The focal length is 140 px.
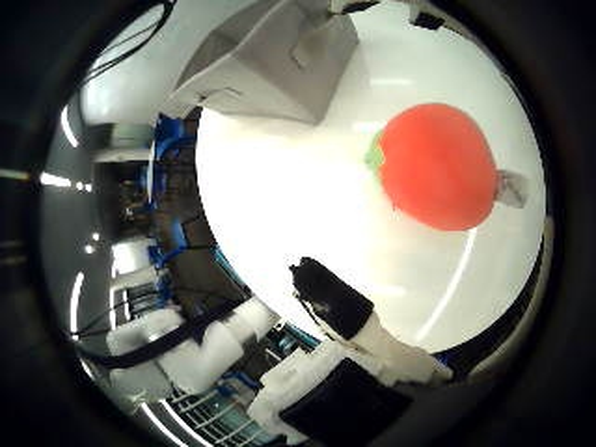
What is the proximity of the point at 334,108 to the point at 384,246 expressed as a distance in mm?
217

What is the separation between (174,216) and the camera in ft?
9.80

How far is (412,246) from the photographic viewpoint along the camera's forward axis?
148mm

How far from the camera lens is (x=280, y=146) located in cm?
23.4

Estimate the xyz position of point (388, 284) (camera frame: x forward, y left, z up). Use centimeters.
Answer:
(16.7, -13.5, -9.3)

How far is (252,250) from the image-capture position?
302 millimetres

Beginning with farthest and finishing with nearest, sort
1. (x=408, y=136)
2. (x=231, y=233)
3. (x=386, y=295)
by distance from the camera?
(x=231, y=233)
(x=386, y=295)
(x=408, y=136)

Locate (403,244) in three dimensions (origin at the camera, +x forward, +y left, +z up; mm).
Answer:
(154, -143, -33)

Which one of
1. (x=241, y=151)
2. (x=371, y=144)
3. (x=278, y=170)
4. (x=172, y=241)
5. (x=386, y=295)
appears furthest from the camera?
(x=172, y=241)

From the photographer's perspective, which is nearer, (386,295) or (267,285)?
(386,295)

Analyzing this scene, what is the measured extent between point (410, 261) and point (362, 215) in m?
0.10

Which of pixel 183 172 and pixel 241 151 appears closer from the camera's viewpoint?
pixel 241 151

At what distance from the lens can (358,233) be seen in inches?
7.32

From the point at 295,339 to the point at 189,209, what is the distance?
9.777 ft

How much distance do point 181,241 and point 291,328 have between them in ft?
6.15

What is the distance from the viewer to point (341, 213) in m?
0.20

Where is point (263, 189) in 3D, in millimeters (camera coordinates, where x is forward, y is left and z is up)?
(265, 62, 60)

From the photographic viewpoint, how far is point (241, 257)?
328 mm

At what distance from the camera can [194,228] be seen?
2.23m

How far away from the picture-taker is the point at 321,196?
20.8 cm

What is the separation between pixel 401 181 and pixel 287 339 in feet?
2.12

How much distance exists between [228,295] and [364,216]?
247.9 cm

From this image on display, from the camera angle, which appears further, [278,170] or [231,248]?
[231,248]
